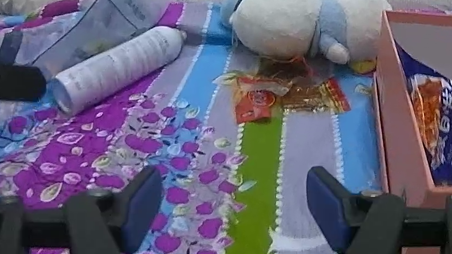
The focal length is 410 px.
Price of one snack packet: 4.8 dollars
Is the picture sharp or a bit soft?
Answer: A bit soft and grainy
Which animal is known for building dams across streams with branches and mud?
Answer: The beaver builds dams across streams.
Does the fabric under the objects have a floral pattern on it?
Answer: Yes, part of the fabric has a floral pattern.
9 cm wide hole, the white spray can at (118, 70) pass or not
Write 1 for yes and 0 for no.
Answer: 1
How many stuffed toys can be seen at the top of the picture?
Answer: There is one stuffed toy.
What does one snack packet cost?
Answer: 4.8 dollars
